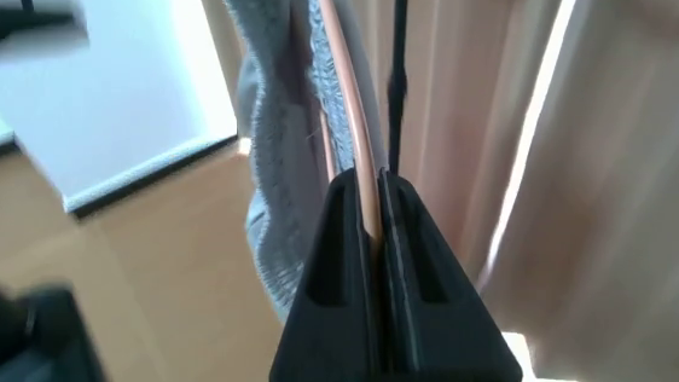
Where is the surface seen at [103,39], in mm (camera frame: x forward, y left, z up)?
(1473, 887, 570)

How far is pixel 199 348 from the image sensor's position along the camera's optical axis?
1250mm

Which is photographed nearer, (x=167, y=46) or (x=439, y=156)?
(x=439, y=156)

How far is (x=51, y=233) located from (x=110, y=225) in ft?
0.965

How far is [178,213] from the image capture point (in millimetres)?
1683

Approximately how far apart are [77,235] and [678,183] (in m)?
2.005

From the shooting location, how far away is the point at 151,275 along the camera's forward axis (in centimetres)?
148.5

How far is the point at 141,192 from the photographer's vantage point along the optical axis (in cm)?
181.8

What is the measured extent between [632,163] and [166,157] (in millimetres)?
1815

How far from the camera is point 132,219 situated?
1711 millimetres

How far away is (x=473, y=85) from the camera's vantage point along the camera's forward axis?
66.7cm

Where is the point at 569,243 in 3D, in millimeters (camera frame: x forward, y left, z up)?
(720, -428, -98)

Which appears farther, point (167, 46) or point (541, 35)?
point (167, 46)

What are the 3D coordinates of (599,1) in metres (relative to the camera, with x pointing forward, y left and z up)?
(0.490, -0.327, 0.238)

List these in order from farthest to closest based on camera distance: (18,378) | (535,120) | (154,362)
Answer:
(154,362) → (535,120) → (18,378)

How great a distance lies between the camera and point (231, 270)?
4.705ft

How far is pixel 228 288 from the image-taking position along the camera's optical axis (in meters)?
1.382

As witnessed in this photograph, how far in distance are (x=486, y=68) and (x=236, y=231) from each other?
1.185 meters

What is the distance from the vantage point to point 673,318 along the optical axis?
0.655 metres

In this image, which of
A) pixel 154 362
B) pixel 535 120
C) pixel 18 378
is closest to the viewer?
pixel 18 378

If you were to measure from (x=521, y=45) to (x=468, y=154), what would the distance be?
23.2 cm

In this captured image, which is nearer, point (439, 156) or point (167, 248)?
point (439, 156)

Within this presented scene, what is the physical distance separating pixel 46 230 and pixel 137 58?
0.899 metres
